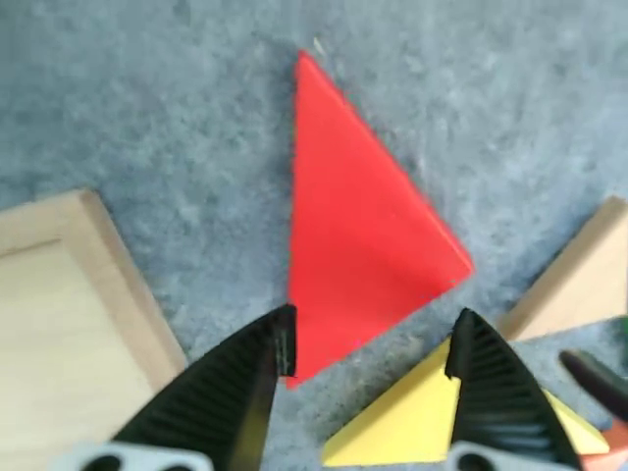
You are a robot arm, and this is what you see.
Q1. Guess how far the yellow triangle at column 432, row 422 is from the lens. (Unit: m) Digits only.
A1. 0.142

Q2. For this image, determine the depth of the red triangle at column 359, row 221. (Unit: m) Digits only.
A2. 0.115

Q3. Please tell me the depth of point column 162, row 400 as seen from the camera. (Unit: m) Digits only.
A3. 0.085

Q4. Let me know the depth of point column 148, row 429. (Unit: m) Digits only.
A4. 0.079

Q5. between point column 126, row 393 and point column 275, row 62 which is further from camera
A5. point column 126, row 393

